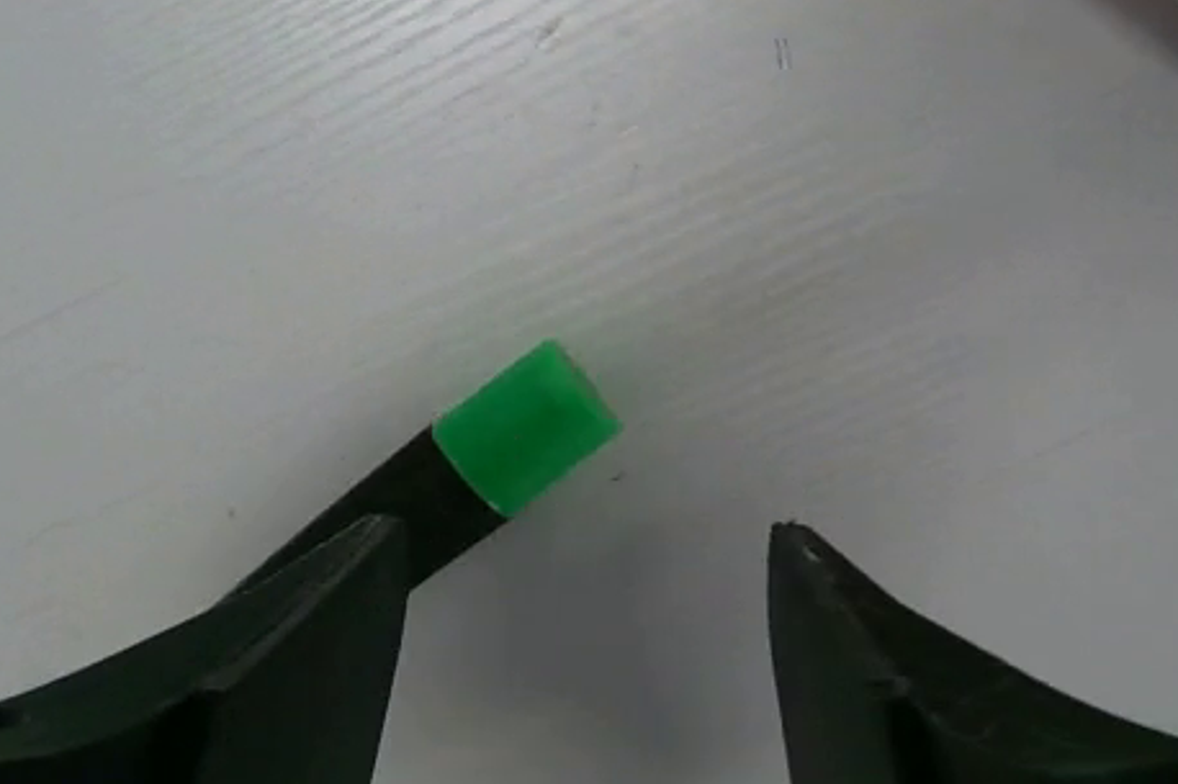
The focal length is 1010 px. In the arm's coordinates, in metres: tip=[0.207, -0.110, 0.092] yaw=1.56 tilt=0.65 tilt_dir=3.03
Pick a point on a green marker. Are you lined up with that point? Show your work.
Green marker: at (523, 427)
Spot straight below the gripper: (570, 430)
Error right in the image ≈ -0.010 m
Error up in the image ≈ 0.001 m
Image right, in the arm's axes = (cos(yaw), sin(yaw)) = (cos(1.56), sin(1.56)) = (0.011, 1.000)
Image up, in the arm's axes = (-sin(yaw), cos(yaw)) = (-1.000, 0.011)
Move = error right * image right + error up * image up = -0.010 * (0.011, 1.000) + 0.001 * (-1.000, 0.011) = (-0.001, -0.010) m
Target = tip + move = (0.207, -0.110) + (-0.001, -0.010) = (0.206, -0.120) m
Distance to move = sqrt((-0.001)^2 + (-0.010)^2) = 0.010 m
Lined up (within 0.02 m)? 0.010 < 0.02, so yes
